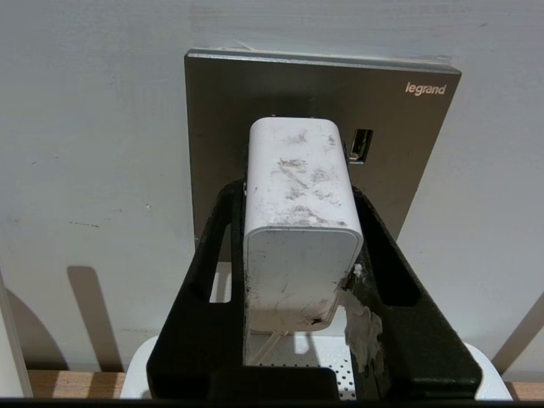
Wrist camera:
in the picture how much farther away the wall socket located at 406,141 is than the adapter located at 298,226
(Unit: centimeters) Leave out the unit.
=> 3.8
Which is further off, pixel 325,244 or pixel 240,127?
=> pixel 240,127
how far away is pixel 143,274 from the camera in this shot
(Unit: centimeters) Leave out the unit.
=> 17.6
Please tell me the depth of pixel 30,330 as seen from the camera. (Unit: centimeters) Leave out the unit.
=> 20.1
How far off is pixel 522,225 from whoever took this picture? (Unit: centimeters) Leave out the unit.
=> 16.3
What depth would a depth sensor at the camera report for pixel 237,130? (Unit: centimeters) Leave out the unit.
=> 12.4
